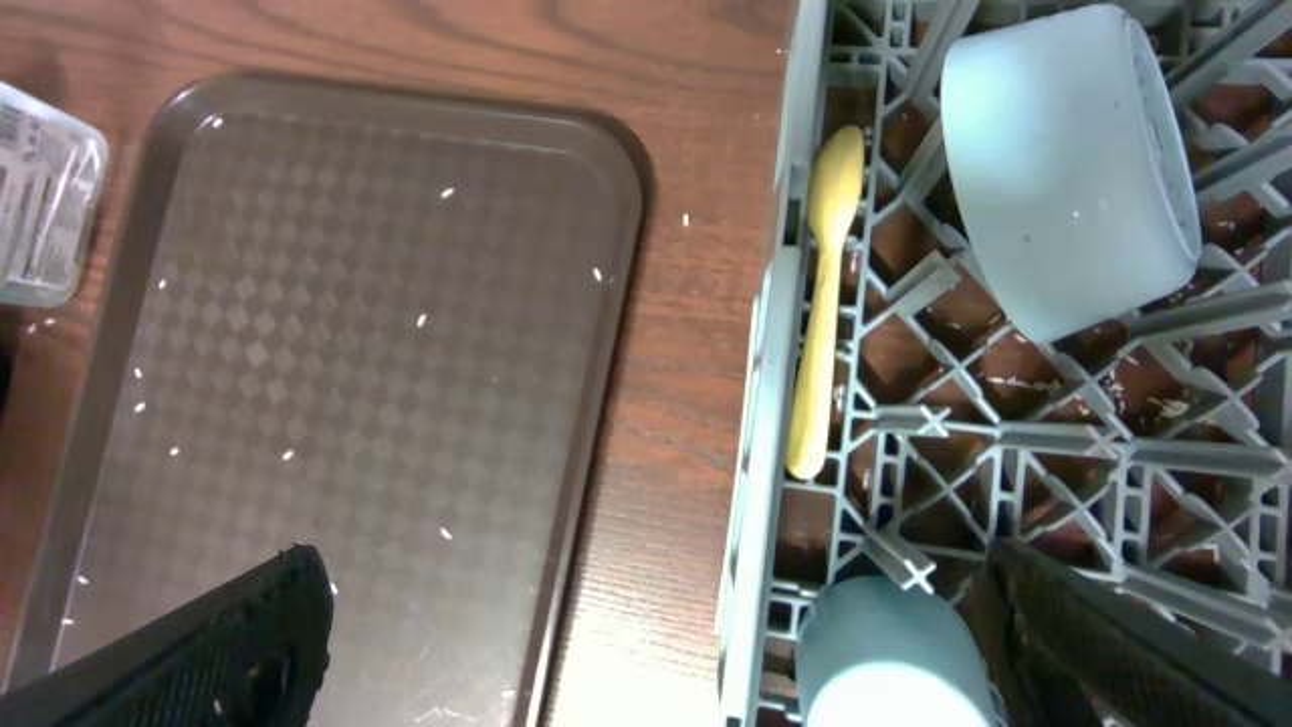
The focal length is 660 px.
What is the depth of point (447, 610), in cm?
33.3
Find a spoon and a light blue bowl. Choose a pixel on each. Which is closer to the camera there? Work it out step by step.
Spoon: pixel (826, 303), depth ≈ 29.0 cm
Light blue bowl: pixel (1060, 162), depth ≈ 19.5 cm
Comparison: 19.5 < 29.0
Closer: light blue bowl
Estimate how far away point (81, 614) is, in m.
0.369
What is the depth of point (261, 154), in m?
0.378
